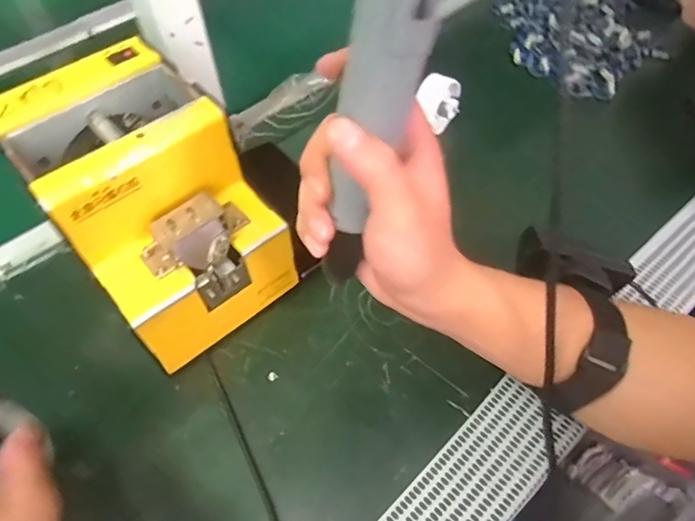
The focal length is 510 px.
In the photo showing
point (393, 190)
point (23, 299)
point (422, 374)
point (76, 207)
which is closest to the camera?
point (393, 190)

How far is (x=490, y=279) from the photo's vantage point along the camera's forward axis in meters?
0.287

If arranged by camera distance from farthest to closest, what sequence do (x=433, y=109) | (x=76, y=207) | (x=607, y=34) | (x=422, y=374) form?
(x=607, y=34) > (x=433, y=109) > (x=422, y=374) > (x=76, y=207)

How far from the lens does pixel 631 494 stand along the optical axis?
478mm

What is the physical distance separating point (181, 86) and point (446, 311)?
0.255 metres

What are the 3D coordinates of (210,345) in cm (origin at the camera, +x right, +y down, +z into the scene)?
(-10.3, 6.4, 38.3)

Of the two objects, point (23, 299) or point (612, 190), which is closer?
point (23, 299)

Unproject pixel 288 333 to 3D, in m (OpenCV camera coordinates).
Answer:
(-0.046, 0.057, 0.398)

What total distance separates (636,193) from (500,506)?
1.607 feet

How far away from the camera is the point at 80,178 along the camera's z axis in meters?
0.302

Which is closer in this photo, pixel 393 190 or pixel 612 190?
pixel 393 190

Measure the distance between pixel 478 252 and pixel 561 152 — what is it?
0.752 feet

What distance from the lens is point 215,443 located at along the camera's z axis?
0.344 m

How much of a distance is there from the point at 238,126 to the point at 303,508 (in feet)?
1.267

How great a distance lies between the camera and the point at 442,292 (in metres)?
0.268

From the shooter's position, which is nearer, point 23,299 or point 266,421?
point 266,421

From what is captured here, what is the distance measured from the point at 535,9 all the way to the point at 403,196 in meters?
0.553

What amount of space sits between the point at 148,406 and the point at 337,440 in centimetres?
13.5

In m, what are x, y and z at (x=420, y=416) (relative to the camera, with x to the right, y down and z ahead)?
(0.050, 0.107, 0.352)

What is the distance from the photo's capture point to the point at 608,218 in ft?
2.251

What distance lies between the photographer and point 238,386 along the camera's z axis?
371 mm

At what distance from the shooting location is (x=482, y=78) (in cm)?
64.1

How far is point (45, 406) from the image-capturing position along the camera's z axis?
367 mm
